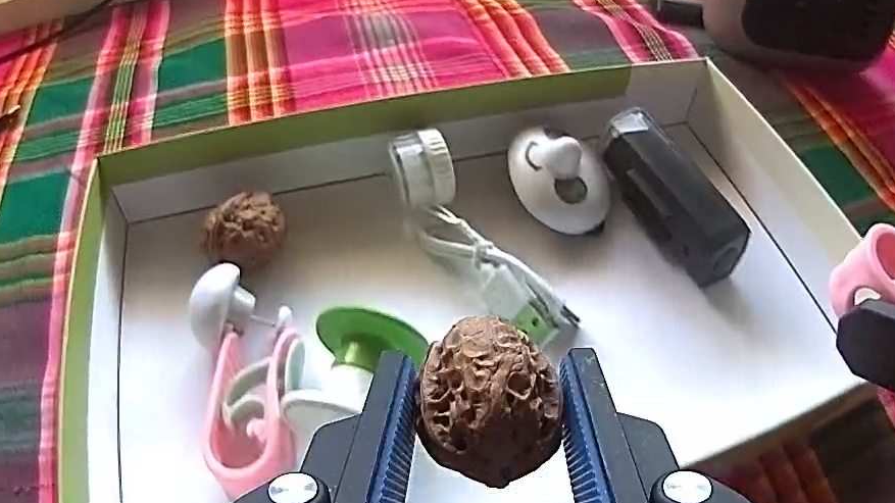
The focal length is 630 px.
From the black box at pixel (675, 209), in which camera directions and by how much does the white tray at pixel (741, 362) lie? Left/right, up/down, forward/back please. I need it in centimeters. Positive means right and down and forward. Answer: (2.0, 5.0, -1.5)
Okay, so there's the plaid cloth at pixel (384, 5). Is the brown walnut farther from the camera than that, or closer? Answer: closer
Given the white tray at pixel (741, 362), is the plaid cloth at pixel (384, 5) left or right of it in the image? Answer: left
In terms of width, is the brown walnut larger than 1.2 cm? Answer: Yes.
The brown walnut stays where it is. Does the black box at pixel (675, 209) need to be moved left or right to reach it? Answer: left
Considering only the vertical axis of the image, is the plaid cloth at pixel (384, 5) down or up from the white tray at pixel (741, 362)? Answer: up
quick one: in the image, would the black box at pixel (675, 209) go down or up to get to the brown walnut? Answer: down
